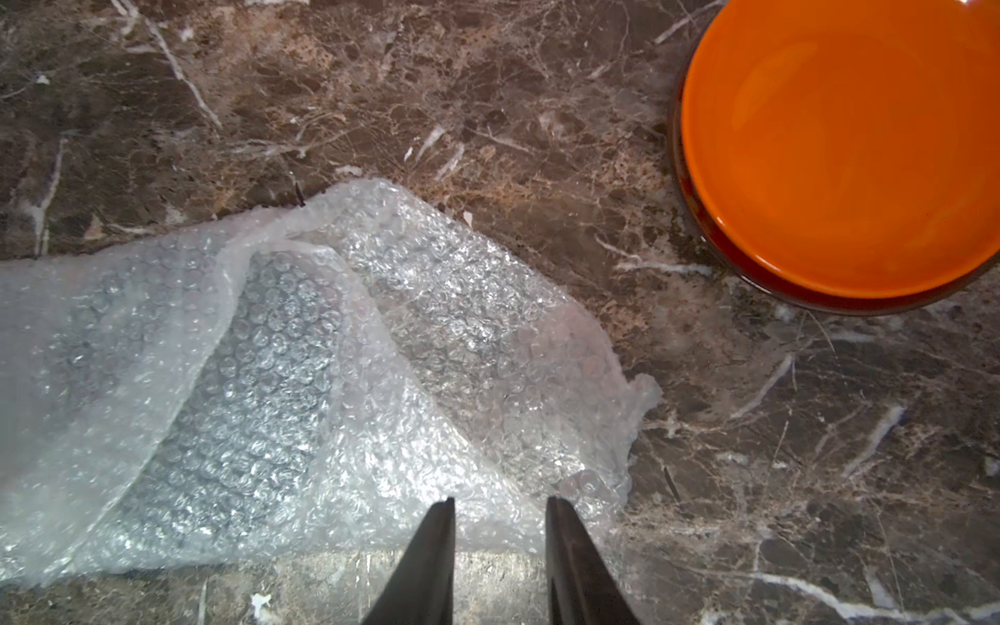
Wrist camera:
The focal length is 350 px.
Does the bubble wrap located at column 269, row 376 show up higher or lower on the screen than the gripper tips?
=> In the shot, the bubble wrap located at column 269, row 376 appears higher than the gripper tips.
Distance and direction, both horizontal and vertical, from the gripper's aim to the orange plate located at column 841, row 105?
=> Shift 165mm to the right and 99mm up.
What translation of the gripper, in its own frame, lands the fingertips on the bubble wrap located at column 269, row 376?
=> The gripper should go 127mm to the left, 25mm down and 98mm forward.
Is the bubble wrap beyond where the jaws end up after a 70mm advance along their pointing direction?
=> Yep
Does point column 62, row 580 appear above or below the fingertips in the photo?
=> In the photo, point column 62, row 580 is below the fingertips.
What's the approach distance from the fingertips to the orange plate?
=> Roughly 133mm ahead of the tips.
